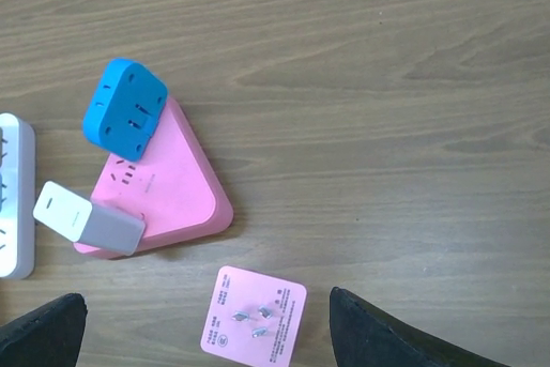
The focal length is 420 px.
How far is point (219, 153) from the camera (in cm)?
35.6
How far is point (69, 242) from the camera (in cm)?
38.6
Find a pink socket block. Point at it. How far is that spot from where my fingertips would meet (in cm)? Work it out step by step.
Where the fingertips would meet: at (205, 300), depth ≈ 14.9 cm
Pink socket block: at (272, 301), depth ≈ 27.2 cm
Ahead = object depth - fingertip depth = 27.2 - 14.9 = 12.3 cm
Right of the fingertips ≈ 3.9 cm
Down from the fingertips ≈ 1.6 cm
Distance = √(ahead² + right² + down²) = √(12.3² + 3.9² + 1.6²) = 13.0 cm
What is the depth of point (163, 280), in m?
0.358
